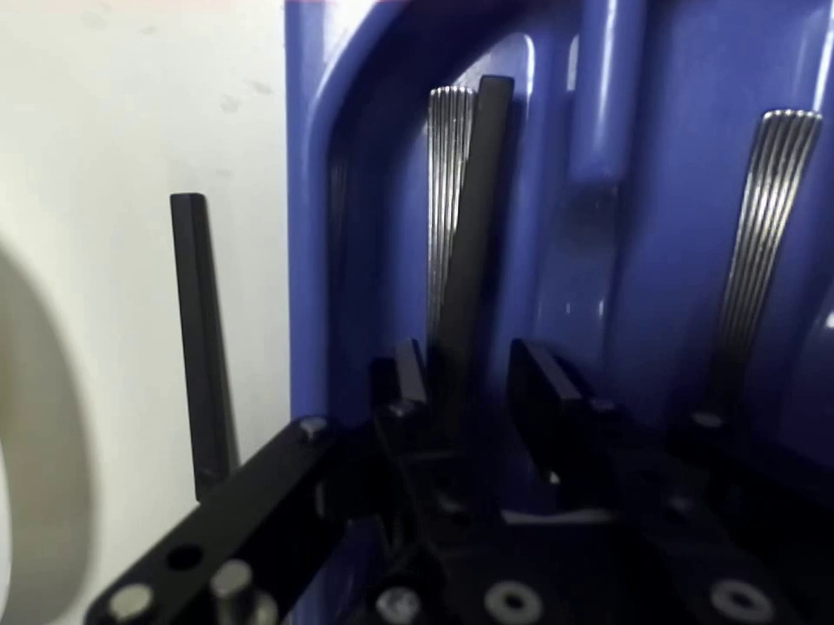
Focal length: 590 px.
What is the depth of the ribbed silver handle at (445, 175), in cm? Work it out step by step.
Actual span ≈ 7.0 cm
Opposite edges: (432, 331), (453, 86)
Apparent span = sqrt((453 - 432)^2 + (331 - 86)^2) = 246 px
Depth = focal length * actual span / apparent span = 590 * 7.0 / 246 = 16.8 cm
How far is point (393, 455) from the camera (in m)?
0.11
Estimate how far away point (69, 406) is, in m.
0.24
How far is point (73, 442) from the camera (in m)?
0.25
